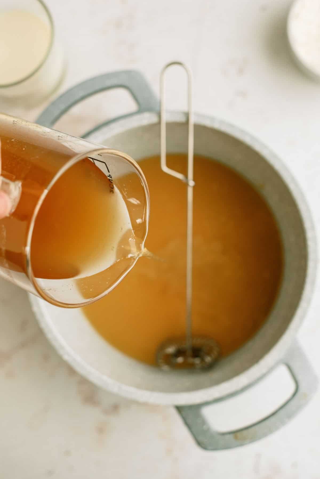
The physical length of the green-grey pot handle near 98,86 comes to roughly 8 cm.
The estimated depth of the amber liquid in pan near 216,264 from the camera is 49 cm.
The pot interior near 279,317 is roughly 19 cm across.
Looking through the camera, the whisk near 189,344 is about 49 cm away.
